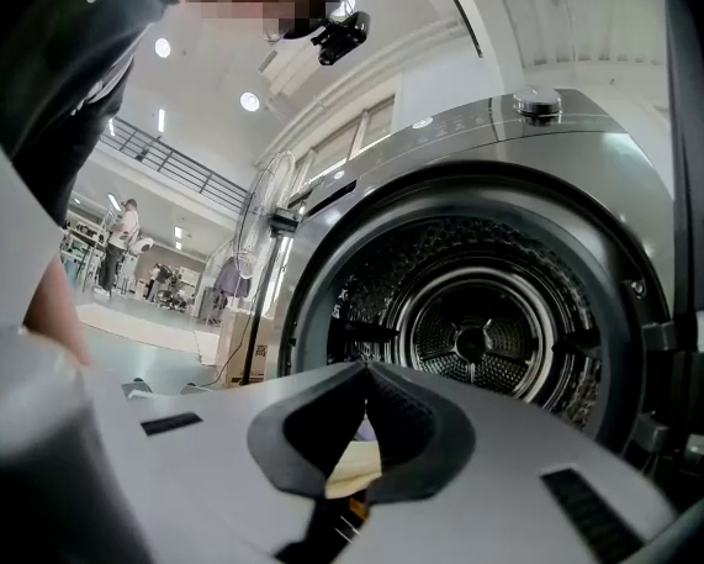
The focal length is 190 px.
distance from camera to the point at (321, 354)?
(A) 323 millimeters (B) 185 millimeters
(A)

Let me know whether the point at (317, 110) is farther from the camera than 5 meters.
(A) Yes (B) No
(B)

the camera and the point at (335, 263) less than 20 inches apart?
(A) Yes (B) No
(A)

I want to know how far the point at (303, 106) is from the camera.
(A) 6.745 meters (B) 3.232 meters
(B)

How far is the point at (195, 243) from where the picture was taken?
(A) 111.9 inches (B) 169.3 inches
(B)

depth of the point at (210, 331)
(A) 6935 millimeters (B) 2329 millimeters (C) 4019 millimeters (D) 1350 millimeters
(B)

